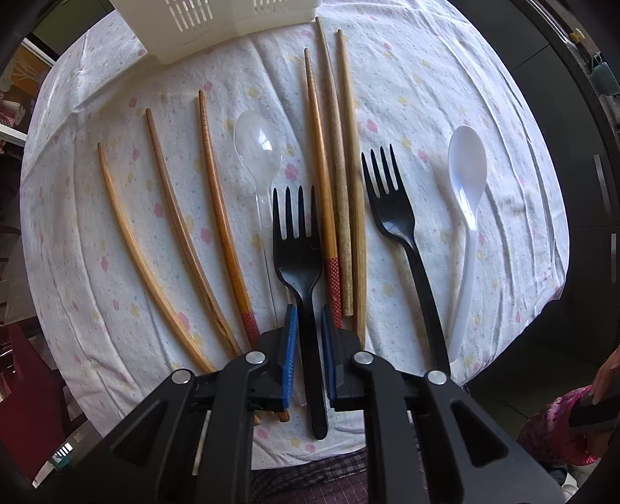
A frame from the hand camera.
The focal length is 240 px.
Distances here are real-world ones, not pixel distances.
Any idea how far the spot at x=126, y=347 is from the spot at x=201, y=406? I'd say 11 cm.
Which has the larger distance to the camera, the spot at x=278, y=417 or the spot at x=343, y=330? The more distant is the spot at x=278, y=417.
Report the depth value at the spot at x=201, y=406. Depth: 6 cm.
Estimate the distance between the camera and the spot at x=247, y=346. Depth: 13 cm.
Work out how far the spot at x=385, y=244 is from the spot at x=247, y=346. It comes to 10 cm.
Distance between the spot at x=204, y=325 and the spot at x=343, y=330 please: They're about 9 cm apart.
